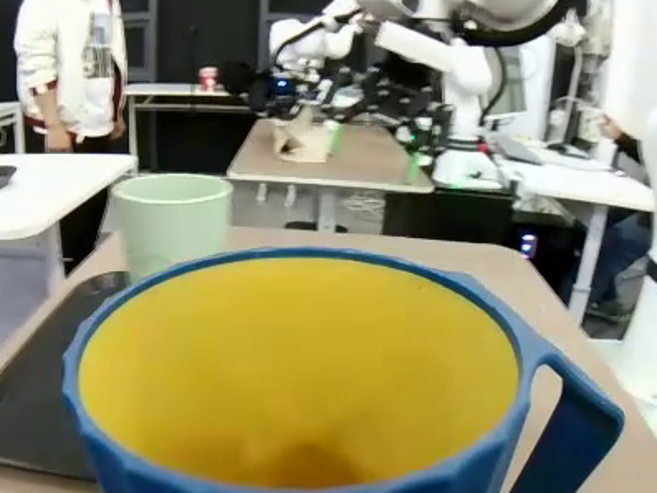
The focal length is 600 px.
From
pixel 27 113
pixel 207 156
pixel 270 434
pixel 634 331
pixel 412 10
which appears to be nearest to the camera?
pixel 270 434

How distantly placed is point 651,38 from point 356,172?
10.829 ft

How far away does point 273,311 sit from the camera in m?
0.129

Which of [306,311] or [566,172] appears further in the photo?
[566,172]

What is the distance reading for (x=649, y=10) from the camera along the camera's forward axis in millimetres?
3787

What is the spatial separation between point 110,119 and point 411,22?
1.936 m

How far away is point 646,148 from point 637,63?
4004 mm

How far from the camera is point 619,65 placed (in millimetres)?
4317

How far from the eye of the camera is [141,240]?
0.422 meters

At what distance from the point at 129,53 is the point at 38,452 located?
469.8 cm

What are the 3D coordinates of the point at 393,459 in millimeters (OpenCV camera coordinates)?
(15, 48, 130)

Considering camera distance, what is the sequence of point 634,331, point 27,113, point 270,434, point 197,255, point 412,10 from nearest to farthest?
1. point 270,434
2. point 197,255
3. point 412,10
4. point 634,331
5. point 27,113

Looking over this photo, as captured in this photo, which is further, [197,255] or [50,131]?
[50,131]

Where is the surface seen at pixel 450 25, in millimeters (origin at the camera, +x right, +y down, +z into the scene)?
(143, -257, 656)

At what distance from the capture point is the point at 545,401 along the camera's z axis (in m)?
0.497

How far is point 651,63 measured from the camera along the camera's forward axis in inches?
151.33

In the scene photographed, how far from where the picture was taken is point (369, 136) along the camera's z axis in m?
2.514

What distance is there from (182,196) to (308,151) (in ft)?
5.340

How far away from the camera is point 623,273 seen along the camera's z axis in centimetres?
243.3

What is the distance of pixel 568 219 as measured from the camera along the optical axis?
8.879ft

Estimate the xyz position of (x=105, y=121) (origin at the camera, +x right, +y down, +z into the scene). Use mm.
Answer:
(-888, -513, 2260)

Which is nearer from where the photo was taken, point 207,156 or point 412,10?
point 412,10

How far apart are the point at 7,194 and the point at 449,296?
1111 millimetres
